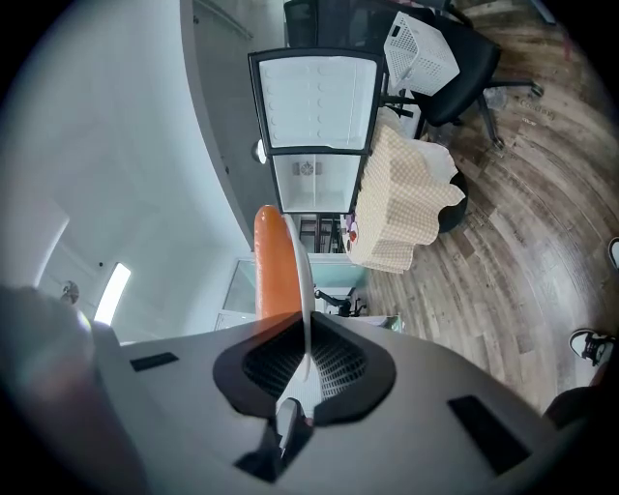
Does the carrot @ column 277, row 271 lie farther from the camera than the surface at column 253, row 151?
no
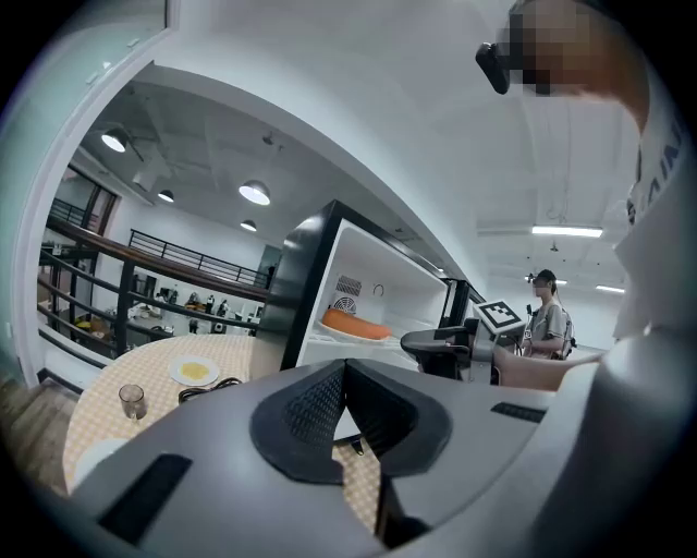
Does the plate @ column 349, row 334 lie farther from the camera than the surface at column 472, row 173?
no
